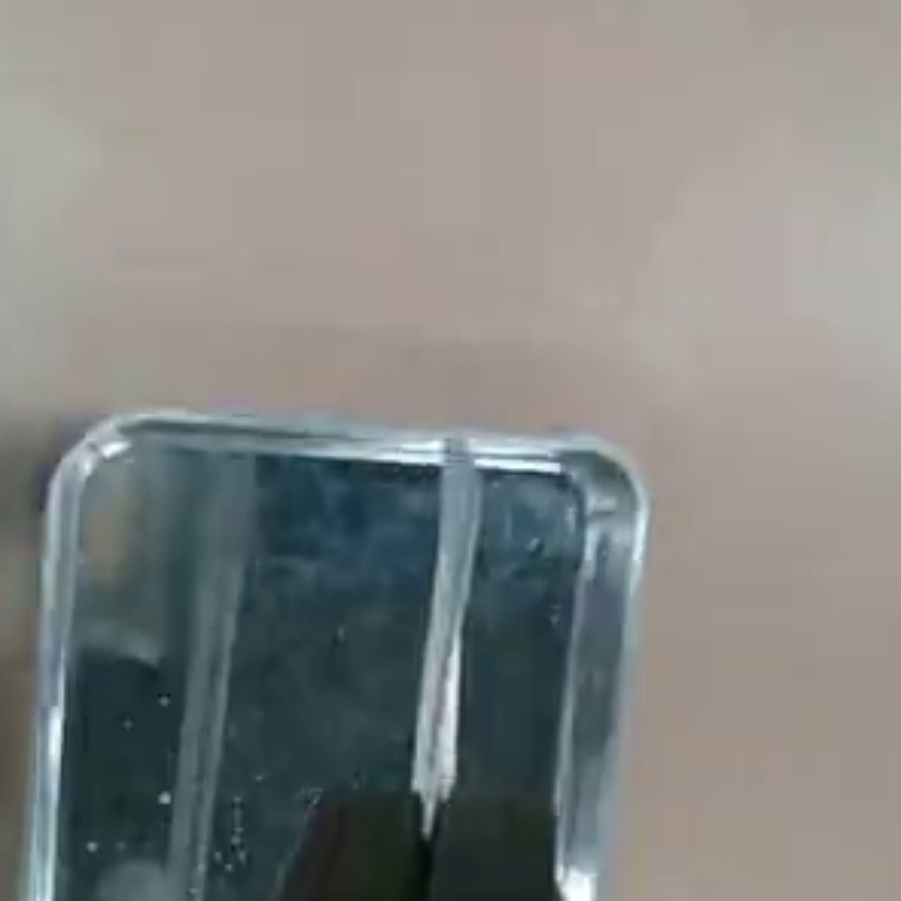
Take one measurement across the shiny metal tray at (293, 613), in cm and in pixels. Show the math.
Physical span ≈ 20.4 cm
Edges: (38, 707), (612, 743)
Span in pixels = √((612 − 38)² + (743 − 707)²) = 575 px
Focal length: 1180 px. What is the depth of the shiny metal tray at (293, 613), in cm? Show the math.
Depth = focal length × physical span ÷ span in pixels = 1180 × 20.4 ÷ 575 = 41.9 cm
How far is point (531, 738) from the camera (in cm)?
44.2
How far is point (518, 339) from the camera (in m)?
0.419
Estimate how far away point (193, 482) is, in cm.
36.5
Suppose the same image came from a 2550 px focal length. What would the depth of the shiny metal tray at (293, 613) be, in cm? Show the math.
Depth = focal length × physical span ÷ span in pixels = 2550 × 20.4 ÷ 575 = 90.5 cm
